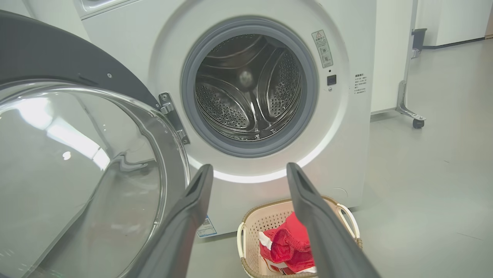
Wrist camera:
1. To get to the caster @ column 418, row 124, what vertical direction in the photo does the grey rubber seal @ column 238, row 26 need to move in?
down
2. What horizontal direction, left or right, takes the grey rubber seal @ column 238, row 26 to the caster @ column 418, row 124 in this picture?
right
3. To be at the caster @ column 418, row 124, must the grey rubber seal @ column 238, row 26 go farther from the camera or closer to it?
farther
4. Is the grey rubber seal @ column 238, row 26 too big across to fit between gripper fingers set to 40 cm?
no
